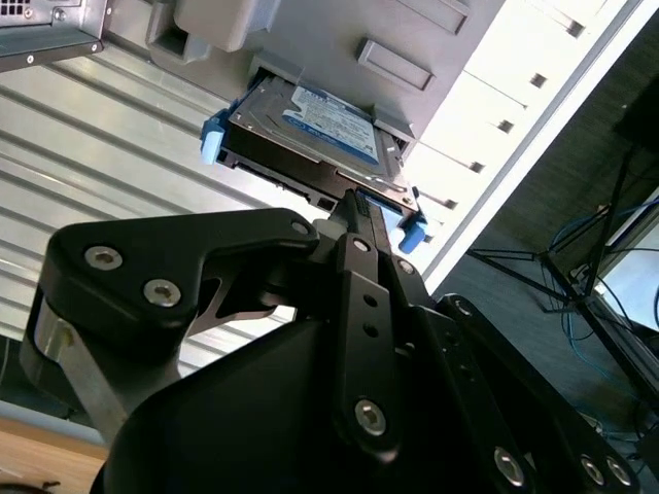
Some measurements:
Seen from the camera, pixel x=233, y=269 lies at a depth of 9.9 cm.
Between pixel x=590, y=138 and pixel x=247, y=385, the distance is 134.3 cm.
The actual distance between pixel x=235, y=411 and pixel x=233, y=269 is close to 4.3 cm.
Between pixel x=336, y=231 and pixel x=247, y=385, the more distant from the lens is pixel x=336, y=231.
